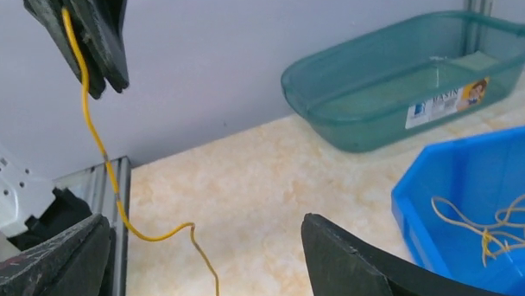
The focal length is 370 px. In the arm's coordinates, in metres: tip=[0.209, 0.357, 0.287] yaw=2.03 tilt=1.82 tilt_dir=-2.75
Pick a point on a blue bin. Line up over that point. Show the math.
Blue bin: at (477, 170)
Going straight down, the gripper lands: below the image
Error right in the image ~ 0.241 m
Error up in the image ~ 0.205 m
Image right, in the arm's axes = (cos(yaw), sin(yaw)) = (cos(2.03), sin(2.03)) = (-0.443, 0.896)
Image up, in the arm's axes = (-sin(yaw), cos(yaw)) = (-0.896, -0.443)
Move = error right * image right + error up * image up = 0.241 * (-0.443, 0.896) + 0.205 * (-0.896, -0.443) = (-0.290, 0.125) m
Goal = tip + move = (0.209, 0.357) + (-0.290, 0.125) = (-0.081, 0.482) m
Distance to move = sqrt((-0.290)**2 + 0.125**2) = 0.316 m
Lined up before the move (within 0.02 m)? 0.316 >= 0.02, so no
